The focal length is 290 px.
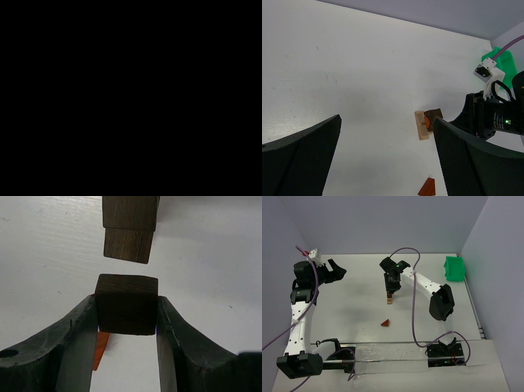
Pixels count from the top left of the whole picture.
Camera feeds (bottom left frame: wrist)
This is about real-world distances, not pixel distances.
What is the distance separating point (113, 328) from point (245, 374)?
11.7 cm

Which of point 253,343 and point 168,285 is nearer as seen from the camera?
point 168,285

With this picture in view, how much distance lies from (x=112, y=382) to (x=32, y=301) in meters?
0.149

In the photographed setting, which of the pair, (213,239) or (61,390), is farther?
(213,239)

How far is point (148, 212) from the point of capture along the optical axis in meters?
0.148

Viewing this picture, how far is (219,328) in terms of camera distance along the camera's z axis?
11.95 inches

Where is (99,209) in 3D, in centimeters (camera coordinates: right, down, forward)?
(-2.7, -7.4, 24.3)

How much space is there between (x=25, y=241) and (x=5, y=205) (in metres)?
0.038

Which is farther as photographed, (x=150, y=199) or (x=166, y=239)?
(x=166, y=239)

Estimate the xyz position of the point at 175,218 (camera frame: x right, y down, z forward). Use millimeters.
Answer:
(38, -65, 239)

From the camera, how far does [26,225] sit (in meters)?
0.263

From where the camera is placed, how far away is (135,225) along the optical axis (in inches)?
6.04

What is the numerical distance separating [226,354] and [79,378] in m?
0.055

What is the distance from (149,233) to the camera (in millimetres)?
168

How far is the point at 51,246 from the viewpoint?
0.272m

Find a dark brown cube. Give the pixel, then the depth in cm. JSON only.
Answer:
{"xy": [127, 297], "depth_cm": 13.7}

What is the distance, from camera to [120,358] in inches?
13.83

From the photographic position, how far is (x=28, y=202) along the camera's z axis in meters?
0.249

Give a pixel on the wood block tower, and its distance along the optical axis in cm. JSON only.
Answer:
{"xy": [132, 204], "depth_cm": 14.7}
